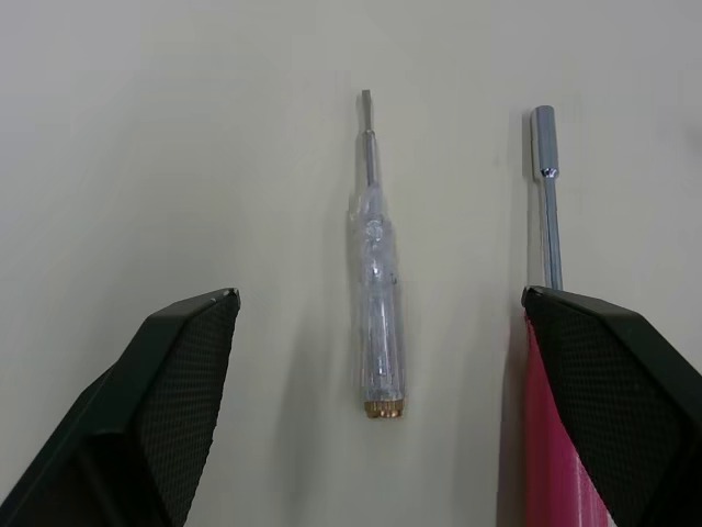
Q1. Depth-wise, the spot at (378, 170) or the spot at (476, 342): which comes first?
A1. The spot at (476, 342).

Q2. Depth-wise, the spot at (370, 282) or the spot at (202, 336): which comes first?
A2. The spot at (202, 336).

Q3. Depth-wise, the spot at (609, 436) or the spot at (283, 327): which comes first?
A3. The spot at (609, 436).

Q4. How far is the spot at (202, 336) located from the spot at (609, 436), in inches? Round it. Say it as you would aloud.
A4. Three inches.

